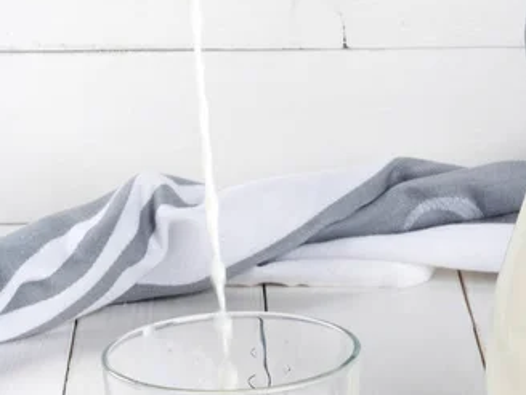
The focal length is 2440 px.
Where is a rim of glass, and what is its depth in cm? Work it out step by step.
Pixel: (236, 317)
Edges: (101, 355), (358, 349)
Span in pixels = √((358 − 101)² + (355 − 349)²) = 257 px
Real span ≈ 8.6 cm
Depth = focal length × real span / span in pixels = 2440 × 8.6 / 257 = 81.6 cm
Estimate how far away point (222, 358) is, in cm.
87.6
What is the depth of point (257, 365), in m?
0.88
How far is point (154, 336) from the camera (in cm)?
85.4
